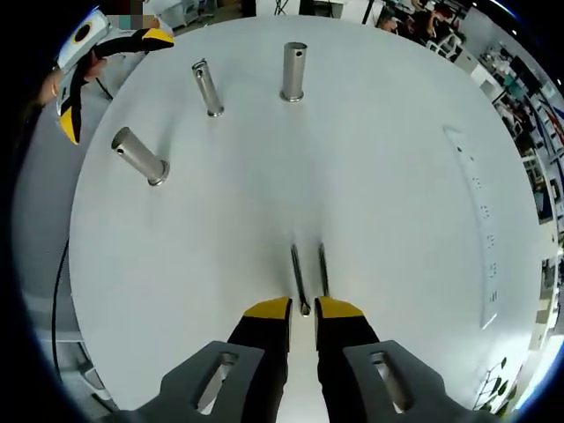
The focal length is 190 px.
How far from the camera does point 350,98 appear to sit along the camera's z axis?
0.178 meters

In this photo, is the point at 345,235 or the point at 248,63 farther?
the point at 248,63

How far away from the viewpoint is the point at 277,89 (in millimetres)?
174

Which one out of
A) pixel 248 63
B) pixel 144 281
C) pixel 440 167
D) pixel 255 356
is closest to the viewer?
pixel 255 356

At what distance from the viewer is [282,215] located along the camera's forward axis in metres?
0.139

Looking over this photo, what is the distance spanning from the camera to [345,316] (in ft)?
0.262

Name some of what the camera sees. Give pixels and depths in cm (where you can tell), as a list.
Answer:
- white power strip (489,240)
- cotter pin (299,276): 12.9 cm

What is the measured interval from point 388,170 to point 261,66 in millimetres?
206

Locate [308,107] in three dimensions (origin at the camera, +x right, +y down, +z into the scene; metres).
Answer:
(0.015, -0.109, 0.169)

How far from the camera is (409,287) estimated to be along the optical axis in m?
0.130

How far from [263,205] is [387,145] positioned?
13.5 cm

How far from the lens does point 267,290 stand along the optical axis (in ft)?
0.410

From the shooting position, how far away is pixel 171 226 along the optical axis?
5.15 inches

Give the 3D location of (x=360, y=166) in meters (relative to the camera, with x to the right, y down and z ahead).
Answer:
(0.059, -0.042, 0.154)

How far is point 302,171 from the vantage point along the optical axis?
5.88 inches

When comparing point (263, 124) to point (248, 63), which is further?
point (248, 63)

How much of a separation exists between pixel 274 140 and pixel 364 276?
135 mm

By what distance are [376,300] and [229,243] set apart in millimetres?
122
